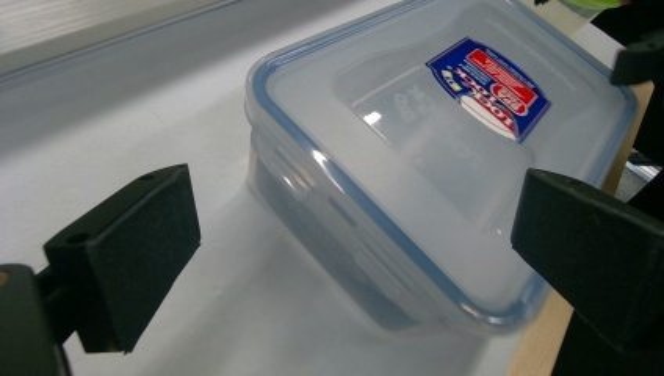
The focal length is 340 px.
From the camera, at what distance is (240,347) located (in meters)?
0.135

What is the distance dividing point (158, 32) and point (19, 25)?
64 mm

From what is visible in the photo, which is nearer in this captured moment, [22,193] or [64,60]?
[22,193]

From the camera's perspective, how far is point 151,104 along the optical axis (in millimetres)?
179

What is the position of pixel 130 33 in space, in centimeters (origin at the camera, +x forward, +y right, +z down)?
(19.2, -11.5, -8.8)

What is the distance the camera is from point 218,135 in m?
0.181

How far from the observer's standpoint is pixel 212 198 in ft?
0.535

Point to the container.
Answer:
(439, 157)

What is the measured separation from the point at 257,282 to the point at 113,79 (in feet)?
0.438

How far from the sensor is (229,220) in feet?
0.525

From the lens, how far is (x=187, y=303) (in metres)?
0.138

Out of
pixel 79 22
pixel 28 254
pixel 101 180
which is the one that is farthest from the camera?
pixel 79 22

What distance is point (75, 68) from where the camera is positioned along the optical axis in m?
0.176

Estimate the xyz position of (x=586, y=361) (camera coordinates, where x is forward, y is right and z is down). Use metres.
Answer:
(0.195, 0.147, 0.100)

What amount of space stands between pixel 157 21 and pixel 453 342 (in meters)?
0.239

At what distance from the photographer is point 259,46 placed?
0.735ft

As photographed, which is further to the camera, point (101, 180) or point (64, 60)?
point (64, 60)

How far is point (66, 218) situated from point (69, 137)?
4.2 cm
